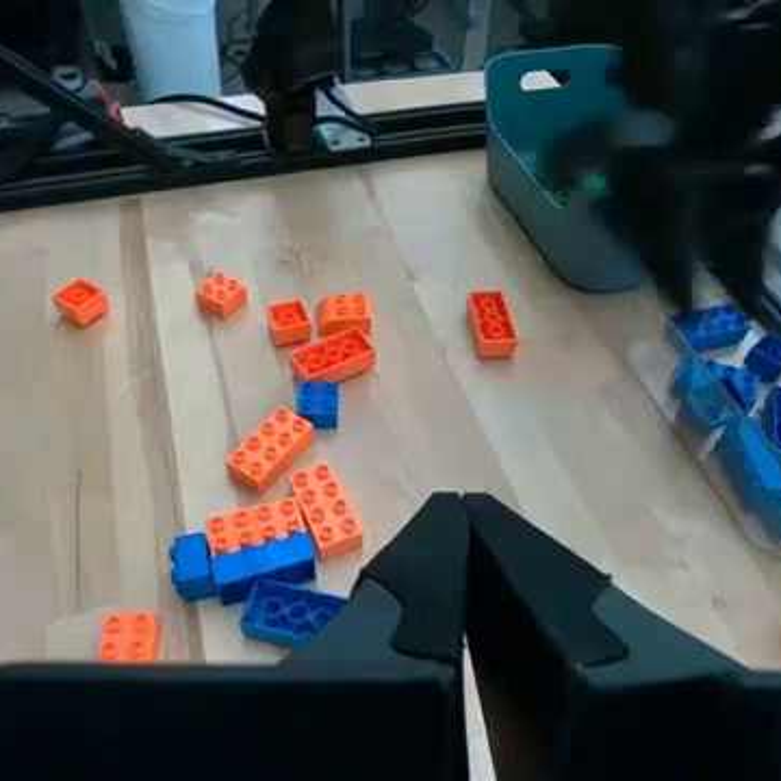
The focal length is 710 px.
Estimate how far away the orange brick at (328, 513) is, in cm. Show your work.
Physical size ≈ 6.5 cm
Edge pixels: (312, 468), (343, 552)
Size in pixels = √((343 - 312)² + (552 - 468)²) = 90 px
Depth = focal length · physical size / size in pixels = 710 · 6.5 / 90 = 51.3 cm
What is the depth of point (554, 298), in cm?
66.5
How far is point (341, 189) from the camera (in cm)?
76.5
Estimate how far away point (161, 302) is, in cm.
63.8
